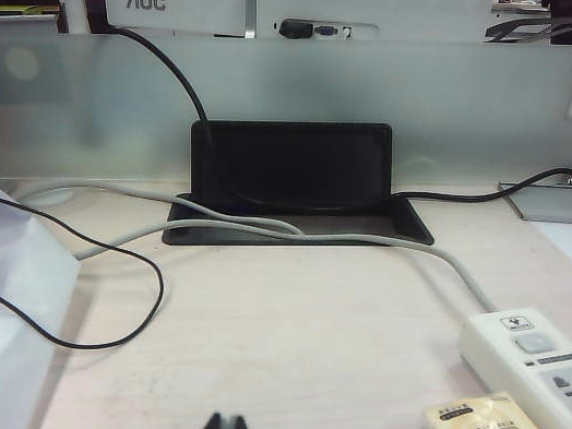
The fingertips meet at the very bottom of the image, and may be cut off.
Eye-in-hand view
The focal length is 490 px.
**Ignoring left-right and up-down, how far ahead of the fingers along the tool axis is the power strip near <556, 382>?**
about 136 mm

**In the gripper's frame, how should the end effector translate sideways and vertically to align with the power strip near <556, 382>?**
right 163 mm, down 130 mm

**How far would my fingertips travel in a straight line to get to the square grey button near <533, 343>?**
about 268 mm

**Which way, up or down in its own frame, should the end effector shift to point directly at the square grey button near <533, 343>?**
down

